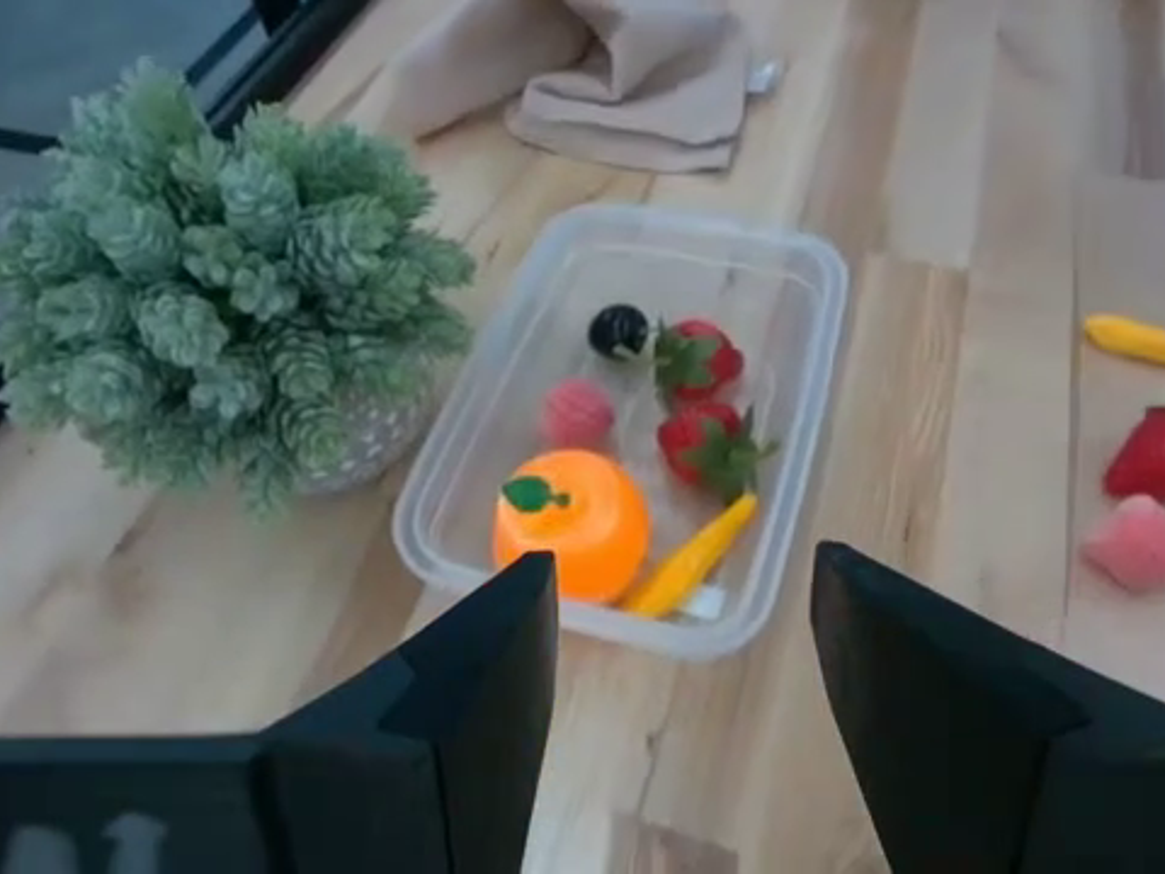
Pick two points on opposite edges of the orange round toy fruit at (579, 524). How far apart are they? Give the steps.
Physical size ≈ 5.2 cm
Edge pixels: (503, 493), (647, 552)
Size in pixels = √((647 − 503)² + (552 − 493)²) = 156 px
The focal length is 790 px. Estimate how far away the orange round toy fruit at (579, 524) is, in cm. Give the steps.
Depth = focal length × physical size / size in pixels = 790 × 5.2 / 156 = 26.3 cm
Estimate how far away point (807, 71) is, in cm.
44.9
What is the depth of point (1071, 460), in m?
0.30
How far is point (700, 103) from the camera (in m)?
0.42
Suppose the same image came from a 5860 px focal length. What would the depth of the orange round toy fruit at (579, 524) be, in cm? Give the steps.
Depth = focal length × physical size / size in pixels = 5860 × 5.2 / 156 = 195.3 cm
